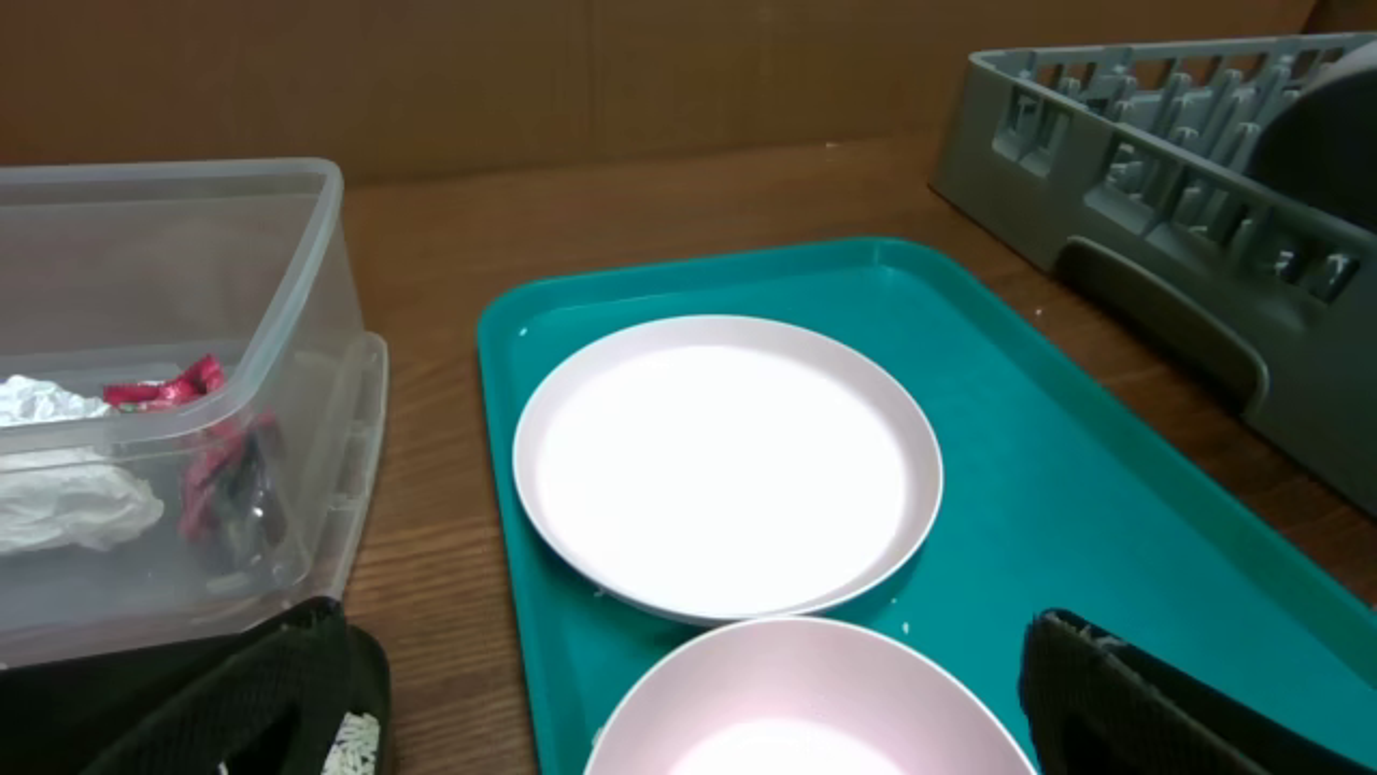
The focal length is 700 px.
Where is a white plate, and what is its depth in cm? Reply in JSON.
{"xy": [728, 461], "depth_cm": 32.1}
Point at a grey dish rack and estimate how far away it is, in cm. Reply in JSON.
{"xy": [1102, 136], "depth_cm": 43.3}
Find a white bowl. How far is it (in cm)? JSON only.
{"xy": [790, 696], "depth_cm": 21.4}
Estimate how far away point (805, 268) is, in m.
0.458
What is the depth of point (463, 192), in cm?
55.0
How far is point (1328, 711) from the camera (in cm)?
24.5
